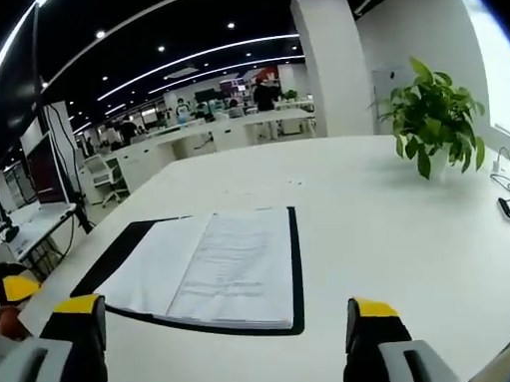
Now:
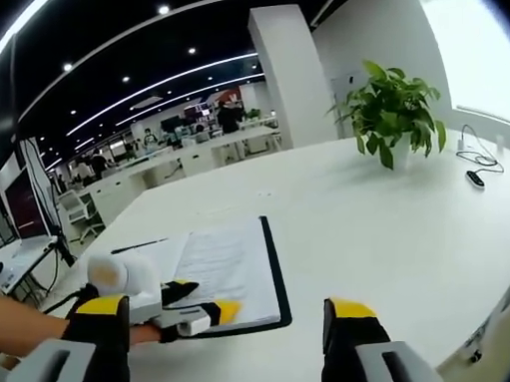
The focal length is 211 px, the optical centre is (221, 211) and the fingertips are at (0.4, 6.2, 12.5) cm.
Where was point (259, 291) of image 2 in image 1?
[276, 291]
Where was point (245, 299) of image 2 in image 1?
[260, 297]
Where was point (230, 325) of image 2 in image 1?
[240, 324]
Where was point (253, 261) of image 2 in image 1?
[274, 256]
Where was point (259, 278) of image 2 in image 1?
[279, 276]
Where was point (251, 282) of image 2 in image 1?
[269, 279]
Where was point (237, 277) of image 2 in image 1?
[256, 271]
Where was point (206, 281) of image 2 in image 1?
[223, 270]
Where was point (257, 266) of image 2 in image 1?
[279, 262]
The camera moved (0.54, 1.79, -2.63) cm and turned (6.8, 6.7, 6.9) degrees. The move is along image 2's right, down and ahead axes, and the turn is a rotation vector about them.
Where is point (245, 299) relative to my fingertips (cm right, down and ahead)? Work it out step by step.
Same point in image 1: (260, 297)
Lens distortion: small
With the camera's turn undone = (260, 297) rotated by (-6.8, -6.7, -6.9) degrees = (248, 322)
Shift in y = 322 − 299 = 23 px
Pixels from centre = 322 − 211 = 111 px
Depth = (focal length × move down − pixels from centre × move ahead) / shift = (211 × 1.79 − 111 × (-2.63)) / 23 = (377.69 − (-291.93)) / 23 = 669.62 / 23 = 29.1 cm
Right of the camera ≈ 3.4 cm
Down from the camera ≈ 13.1 cm
From the fingertips = (right, down, depth) − fingertips = (3.4, 13.1, 29.1) − (0.4, 6.2, 12.5) = (3.0, 6.9, 16.6) cm
If I closed now, would that point be between the fingertips? no
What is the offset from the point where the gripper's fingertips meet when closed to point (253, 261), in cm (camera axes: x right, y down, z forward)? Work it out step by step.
Same point in image 1: (274, 256)
Lens distortion: small
With the camera's turn undone = (274, 256) rotated by (-6.8, -6.7, -6.9) degrees = (256, 276)
Shift in y = 276 − 261 = 15 px
Pixels from centre = 276 − 211 = 65 px
Depth = (focal length × move down − pixels from centre × move ahead) / shift = (211 × 1.79 − 65 × (-2.63)) / 15 = (377.69 − (-170.95)) / 15 = 548.64 / 15 = 36.6 cm
Right of the camera ≈ 5.5 cm
Down from the camera ≈ 9.0 cm
From the fingertips = (right, down, depth) − fingertips = (5.5, 9.0, 36.6) − (0.4, 6.2, 12.5) = (5.1, 2.8, 24.1) cm
If I closed now, would that point be between the fingertips? no
